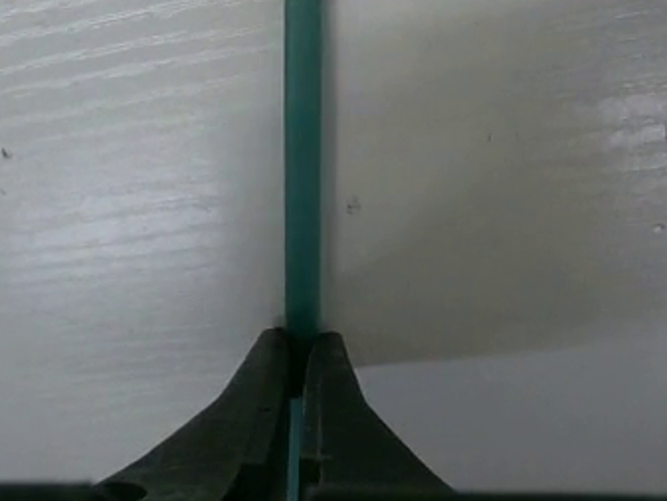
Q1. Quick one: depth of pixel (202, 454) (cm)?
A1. About 8.6 cm.

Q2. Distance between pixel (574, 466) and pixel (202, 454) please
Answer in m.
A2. About 0.099 m.

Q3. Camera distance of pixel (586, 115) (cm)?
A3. About 12.4 cm.

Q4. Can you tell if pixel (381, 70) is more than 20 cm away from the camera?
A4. No.

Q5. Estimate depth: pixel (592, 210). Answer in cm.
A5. About 13.2 cm.

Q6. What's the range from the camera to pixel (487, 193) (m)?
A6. About 0.131 m.

